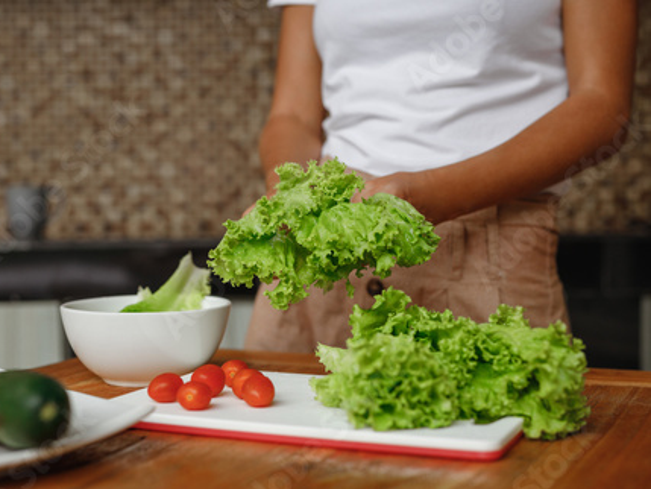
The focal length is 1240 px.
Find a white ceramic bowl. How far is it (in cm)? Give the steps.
Pixel: (141, 337)
Edge pixels: (67, 337), (223, 334)
Size in pixels = sqrt((223 - 67)^2 + (337 - 334)^2) = 156 px
True size ≈ 15.3 cm
Distance = focal length * true size / size in pixels = 1240 * 15.3 / 156 = 121.6 cm
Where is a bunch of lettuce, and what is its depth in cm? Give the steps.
Pixel: (454, 371)
Edge pixels: (320, 359), (581, 380)
Size in pixels = sqrt((581 - 320)^2 + (380 - 359)^2) = 262 px
True size ≈ 21.3 cm
Distance = focal length * true size / size in pixels = 1240 * 21.3 / 262 = 100.8 cm
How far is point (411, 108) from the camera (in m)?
1.51
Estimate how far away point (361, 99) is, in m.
1.55
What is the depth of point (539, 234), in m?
1.49
